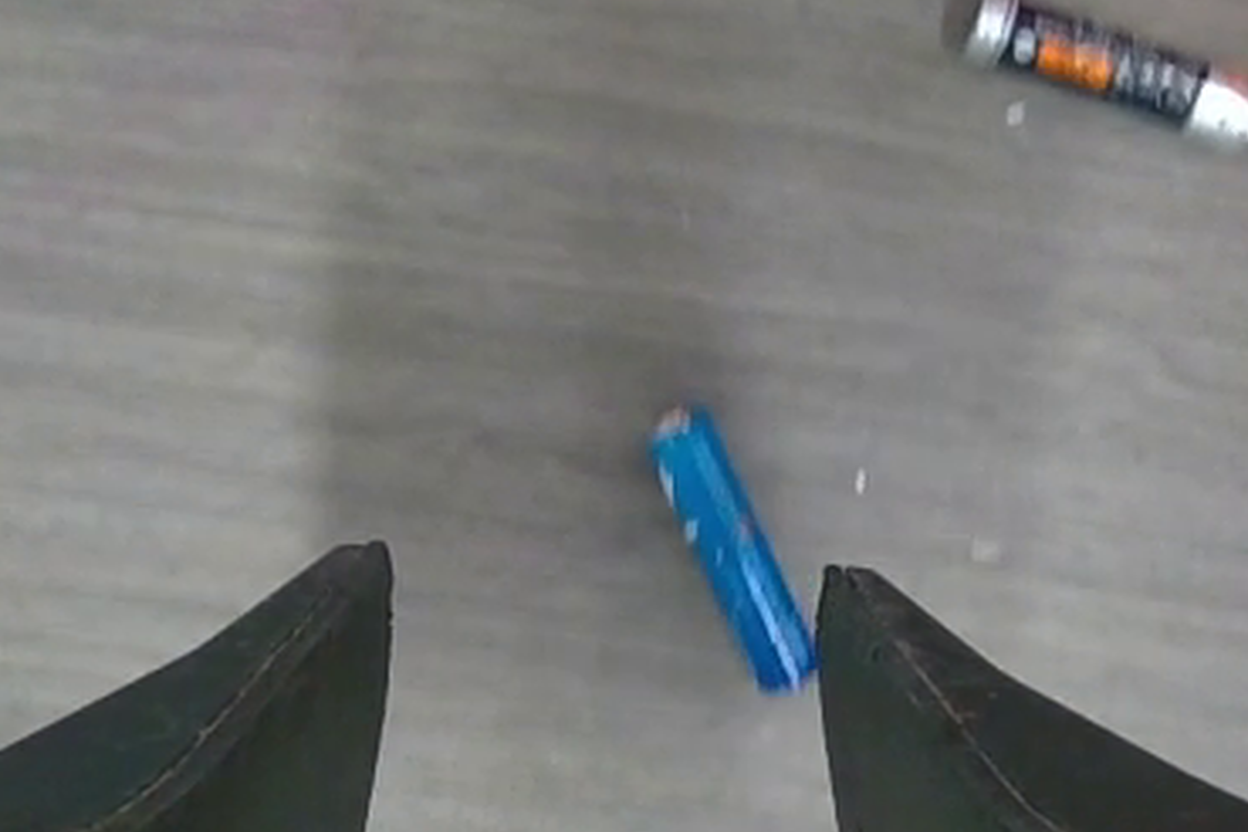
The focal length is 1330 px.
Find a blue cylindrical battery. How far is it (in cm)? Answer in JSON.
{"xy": [732, 549], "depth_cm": 18.7}
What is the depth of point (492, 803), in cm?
20.0
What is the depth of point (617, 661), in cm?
19.8
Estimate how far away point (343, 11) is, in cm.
18.8
